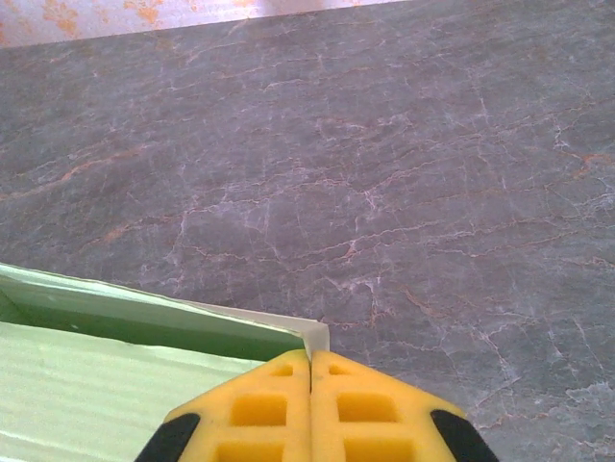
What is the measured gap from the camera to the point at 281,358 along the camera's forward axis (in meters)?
0.086

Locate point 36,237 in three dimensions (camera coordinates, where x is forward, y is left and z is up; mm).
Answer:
(322, 238, -8)

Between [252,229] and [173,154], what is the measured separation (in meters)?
0.132

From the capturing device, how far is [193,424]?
0.061 m

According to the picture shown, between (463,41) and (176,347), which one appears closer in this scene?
(176,347)

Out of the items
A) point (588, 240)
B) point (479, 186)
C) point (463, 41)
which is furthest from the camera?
point (463, 41)

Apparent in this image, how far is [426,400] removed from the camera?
0.221 ft

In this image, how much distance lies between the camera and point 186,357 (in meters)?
0.127

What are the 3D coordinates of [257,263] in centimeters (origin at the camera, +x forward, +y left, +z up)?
(26.1, 3.8, -2.4)

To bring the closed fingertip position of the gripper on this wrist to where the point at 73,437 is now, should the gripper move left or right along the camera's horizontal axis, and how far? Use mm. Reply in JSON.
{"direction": "left", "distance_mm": 84}

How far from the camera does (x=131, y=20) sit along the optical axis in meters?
0.524

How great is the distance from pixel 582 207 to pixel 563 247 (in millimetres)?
35

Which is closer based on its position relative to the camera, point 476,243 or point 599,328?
point 599,328

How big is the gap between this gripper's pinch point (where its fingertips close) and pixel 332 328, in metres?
0.132

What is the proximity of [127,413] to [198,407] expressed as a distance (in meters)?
0.080

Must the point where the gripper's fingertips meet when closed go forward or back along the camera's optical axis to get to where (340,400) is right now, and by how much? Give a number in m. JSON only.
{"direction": "back", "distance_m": 0.023}

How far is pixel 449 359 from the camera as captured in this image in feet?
0.657

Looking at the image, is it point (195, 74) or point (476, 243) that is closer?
point (476, 243)

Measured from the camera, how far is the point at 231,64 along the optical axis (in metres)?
0.427

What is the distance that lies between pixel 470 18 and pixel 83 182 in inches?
16.57

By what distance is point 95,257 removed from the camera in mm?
295

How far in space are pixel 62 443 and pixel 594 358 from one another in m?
0.236

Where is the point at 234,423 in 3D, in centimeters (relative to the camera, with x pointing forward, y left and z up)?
(6.8, 1.4, -3.5)

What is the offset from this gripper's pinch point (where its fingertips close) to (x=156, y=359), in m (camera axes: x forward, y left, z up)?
(0.035, 0.054, -0.010)

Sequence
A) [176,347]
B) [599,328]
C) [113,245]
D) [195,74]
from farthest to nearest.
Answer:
[195,74]
[113,245]
[599,328]
[176,347]

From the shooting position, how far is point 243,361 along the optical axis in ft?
0.396

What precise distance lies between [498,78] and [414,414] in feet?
1.114
